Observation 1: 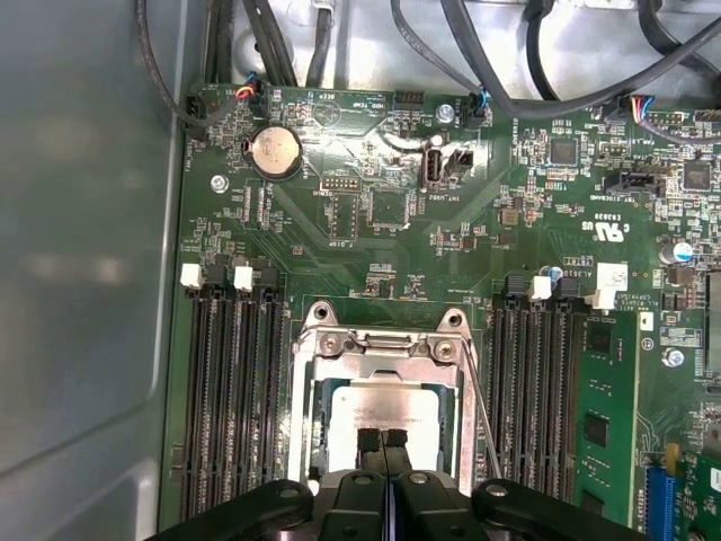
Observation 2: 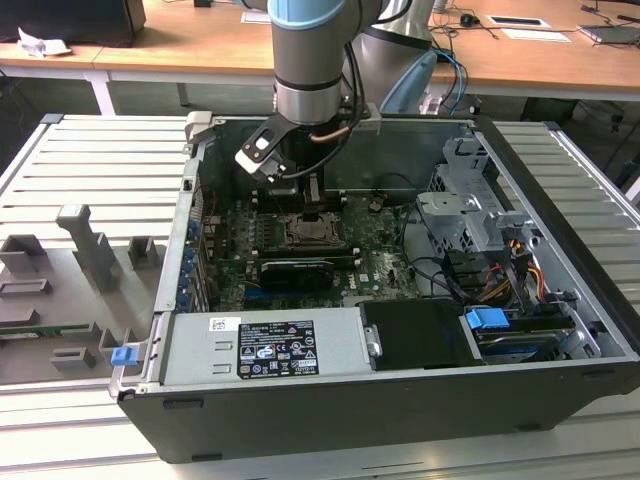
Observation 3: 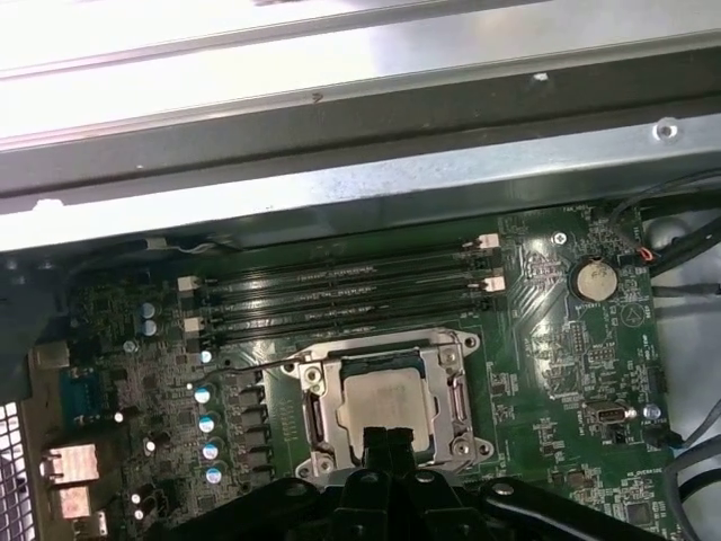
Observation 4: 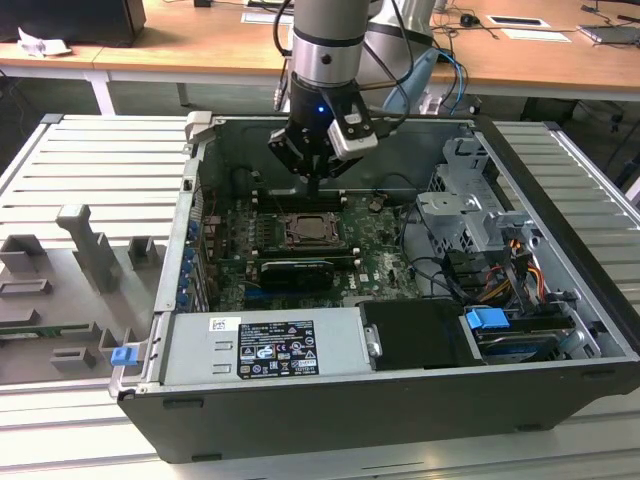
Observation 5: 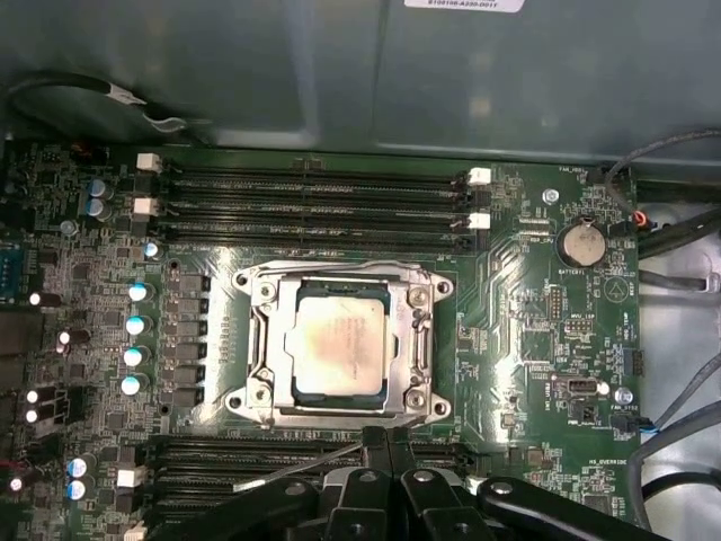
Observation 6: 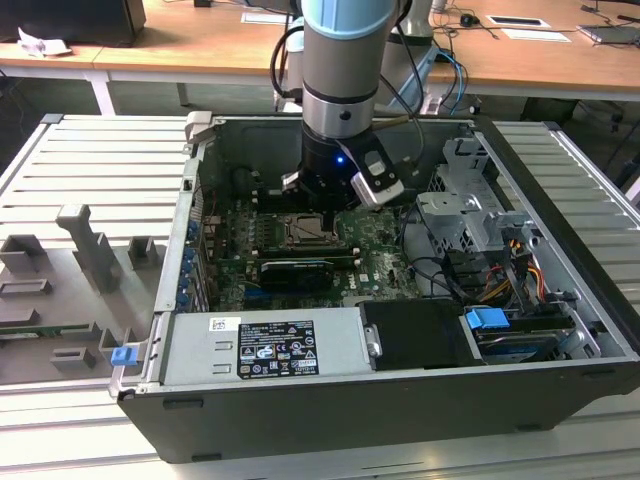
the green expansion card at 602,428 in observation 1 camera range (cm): 16.3
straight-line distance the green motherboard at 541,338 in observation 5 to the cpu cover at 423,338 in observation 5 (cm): 5.8
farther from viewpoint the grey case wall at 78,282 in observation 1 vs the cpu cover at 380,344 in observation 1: cpu cover
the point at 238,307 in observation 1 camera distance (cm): 18.3
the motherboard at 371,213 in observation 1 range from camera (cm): 18.9
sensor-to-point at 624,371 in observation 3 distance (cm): 22.8
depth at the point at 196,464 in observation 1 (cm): 18.2
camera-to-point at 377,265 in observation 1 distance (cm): 18.8
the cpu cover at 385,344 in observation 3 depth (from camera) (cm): 22.8
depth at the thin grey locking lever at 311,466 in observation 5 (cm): 19.4
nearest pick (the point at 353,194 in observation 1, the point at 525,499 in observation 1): point at 525,499 in observation 1
